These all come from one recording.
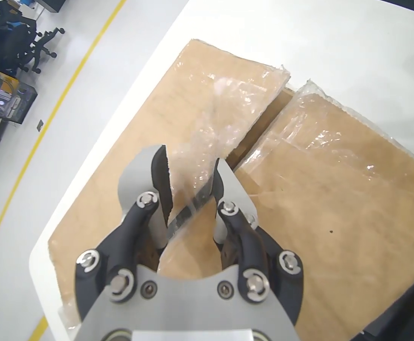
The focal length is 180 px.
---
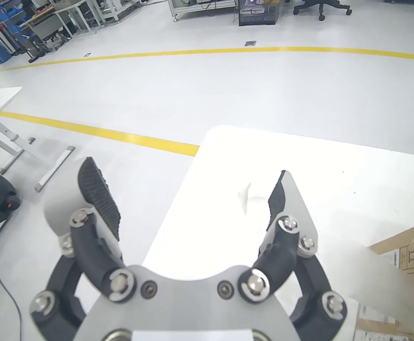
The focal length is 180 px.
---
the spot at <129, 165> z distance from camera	1333 millimeters
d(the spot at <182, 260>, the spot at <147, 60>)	2488 millimeters
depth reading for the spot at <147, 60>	2159 millimeters
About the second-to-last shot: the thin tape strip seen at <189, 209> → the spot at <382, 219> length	118 millimeters
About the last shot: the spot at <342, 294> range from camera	326 millimeters
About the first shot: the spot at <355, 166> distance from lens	111 millimeters
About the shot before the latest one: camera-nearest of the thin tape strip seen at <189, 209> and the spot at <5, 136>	the thin tape strip seen at <189, 209>
